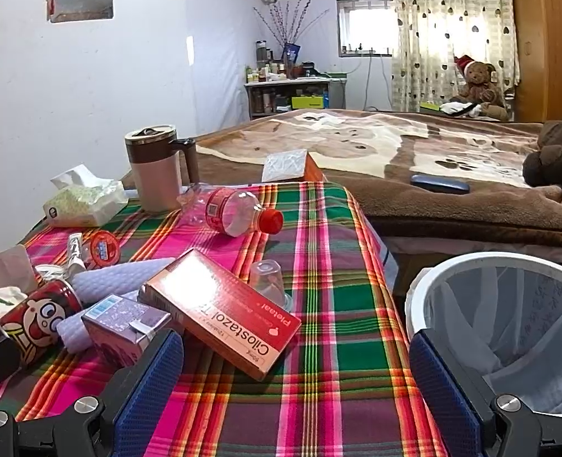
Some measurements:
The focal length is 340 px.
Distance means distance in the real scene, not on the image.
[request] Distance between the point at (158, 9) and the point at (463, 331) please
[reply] 209.7 centimetres
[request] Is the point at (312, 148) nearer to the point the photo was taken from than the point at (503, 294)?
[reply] No
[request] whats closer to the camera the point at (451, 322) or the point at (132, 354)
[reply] The point at (132, 354)
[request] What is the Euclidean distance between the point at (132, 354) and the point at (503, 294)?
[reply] 39.0 centimetres
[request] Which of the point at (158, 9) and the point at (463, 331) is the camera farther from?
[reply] The point at (158, 9)
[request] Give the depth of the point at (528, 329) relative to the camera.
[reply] 33.3 centimetres
